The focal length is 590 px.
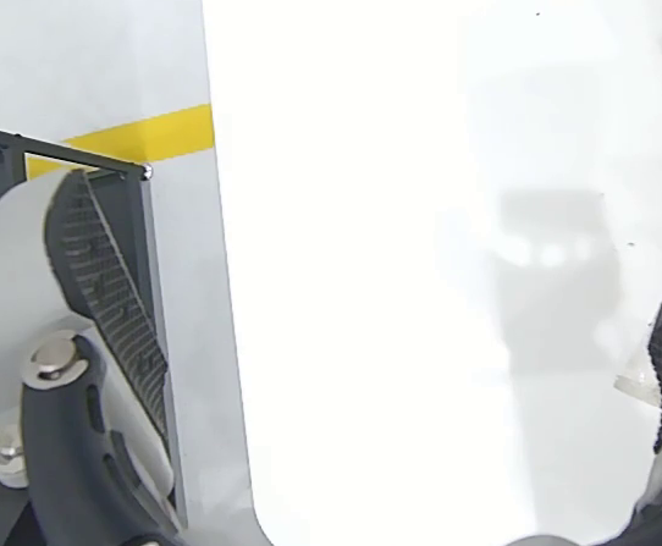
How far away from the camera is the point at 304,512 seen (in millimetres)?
490

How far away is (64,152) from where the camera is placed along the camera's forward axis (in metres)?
1.061

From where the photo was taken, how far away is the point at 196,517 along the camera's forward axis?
1.201 metres

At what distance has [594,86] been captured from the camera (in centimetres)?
41.8

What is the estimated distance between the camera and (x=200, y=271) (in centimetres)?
121.5

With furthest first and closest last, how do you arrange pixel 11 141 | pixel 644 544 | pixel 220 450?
pixel 220 450
pixel 11 141
pixel 644 544

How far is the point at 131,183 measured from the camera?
120.8cm

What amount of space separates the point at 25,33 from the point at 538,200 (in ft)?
4.550

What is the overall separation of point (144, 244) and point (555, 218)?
3.169 ft

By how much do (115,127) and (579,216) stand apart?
3.657 feet

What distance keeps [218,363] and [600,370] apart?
890mm

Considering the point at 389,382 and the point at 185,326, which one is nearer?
the point at 389,382

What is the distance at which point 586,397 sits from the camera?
0.423 metres

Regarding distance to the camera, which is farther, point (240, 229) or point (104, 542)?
point (240, 229)

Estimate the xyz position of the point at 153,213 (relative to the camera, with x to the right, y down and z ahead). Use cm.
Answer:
(-37.5, -12.7, 125.4)

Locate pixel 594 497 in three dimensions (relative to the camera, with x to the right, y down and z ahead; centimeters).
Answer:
(18.7, 15.9, 42.1)

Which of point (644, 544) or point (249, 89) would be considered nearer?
point (644, 544)

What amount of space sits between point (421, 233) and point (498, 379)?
0.123 metres

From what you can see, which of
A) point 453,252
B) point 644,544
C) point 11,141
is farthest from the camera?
point 11,141

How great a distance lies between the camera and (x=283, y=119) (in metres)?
0.494

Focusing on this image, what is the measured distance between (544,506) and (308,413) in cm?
18.9

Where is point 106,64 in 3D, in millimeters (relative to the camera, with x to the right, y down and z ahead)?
(-503, -466, 1287)

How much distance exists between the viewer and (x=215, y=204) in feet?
3.958
